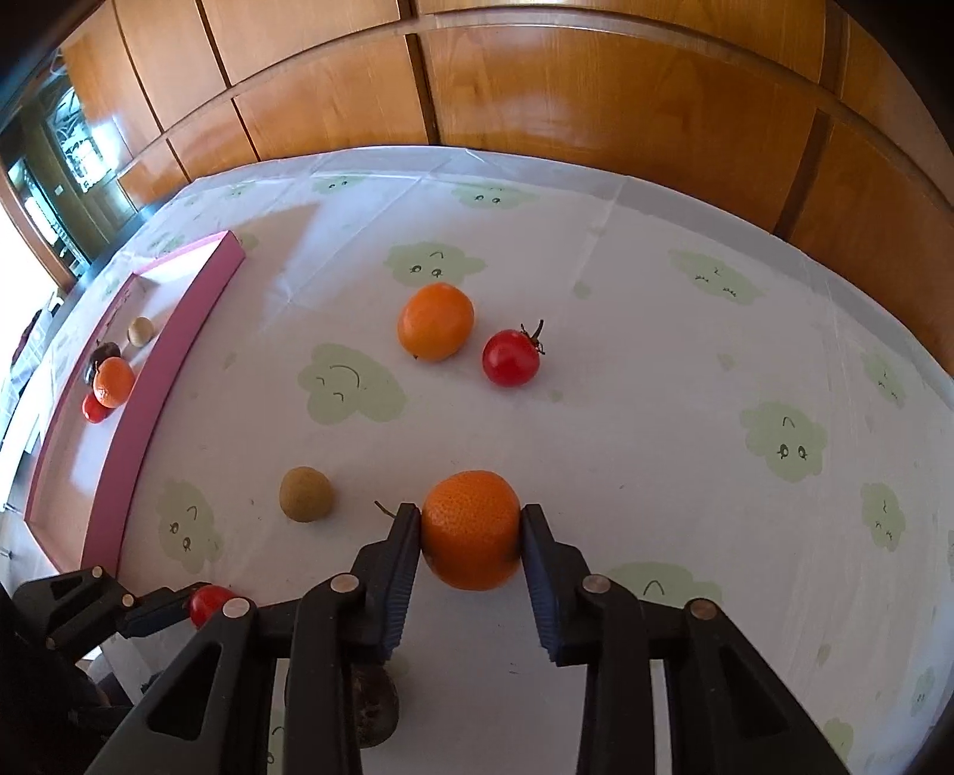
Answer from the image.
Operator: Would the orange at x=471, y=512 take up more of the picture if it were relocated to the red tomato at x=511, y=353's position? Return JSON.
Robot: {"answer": "no"}
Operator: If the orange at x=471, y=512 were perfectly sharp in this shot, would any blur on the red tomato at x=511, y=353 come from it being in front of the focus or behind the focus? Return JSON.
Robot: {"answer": "behind the focus"}
